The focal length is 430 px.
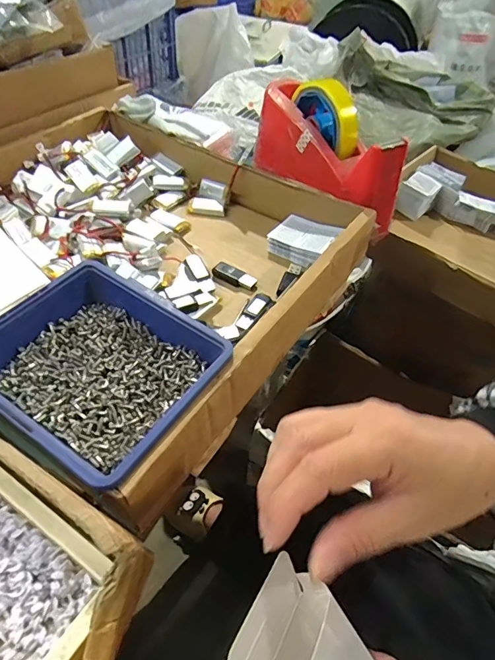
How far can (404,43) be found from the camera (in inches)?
73.22

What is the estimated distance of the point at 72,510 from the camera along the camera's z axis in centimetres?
21.5

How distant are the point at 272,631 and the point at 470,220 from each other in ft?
2.603

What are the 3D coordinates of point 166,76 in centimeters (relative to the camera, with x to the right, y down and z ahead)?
(-31.4, -98.2, 166.0)

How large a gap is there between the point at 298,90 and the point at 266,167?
88 mm

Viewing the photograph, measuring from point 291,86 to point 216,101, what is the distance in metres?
0.866

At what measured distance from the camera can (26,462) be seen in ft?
0.762

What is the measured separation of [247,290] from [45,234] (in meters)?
0.206

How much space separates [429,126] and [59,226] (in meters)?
1.156

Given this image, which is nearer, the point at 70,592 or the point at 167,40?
the point at 70,592

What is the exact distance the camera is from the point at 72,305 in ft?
1.043

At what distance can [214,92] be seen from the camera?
1266 mm

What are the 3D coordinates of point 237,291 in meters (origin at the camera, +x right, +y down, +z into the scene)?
(-0.009, -0.037, 0.407)

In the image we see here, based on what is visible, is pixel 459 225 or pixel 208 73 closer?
pixel 459 225

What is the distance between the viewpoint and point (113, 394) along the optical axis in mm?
289

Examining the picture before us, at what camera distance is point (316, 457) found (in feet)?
0.645

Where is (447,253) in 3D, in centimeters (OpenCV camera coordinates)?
(33.0, -12.5, 70.4)

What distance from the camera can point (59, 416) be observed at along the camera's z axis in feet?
0.882

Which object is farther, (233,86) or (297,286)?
(233,86)

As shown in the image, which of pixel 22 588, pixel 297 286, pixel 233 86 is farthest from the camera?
pixel 233 86

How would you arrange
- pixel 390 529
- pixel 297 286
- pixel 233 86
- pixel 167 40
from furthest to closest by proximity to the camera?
pixel 167 40 > pixel 233 86 > pixel 297 286 > pixel 390 529

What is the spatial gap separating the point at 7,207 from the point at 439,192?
2.291 ft

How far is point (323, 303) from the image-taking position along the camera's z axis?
0.389m
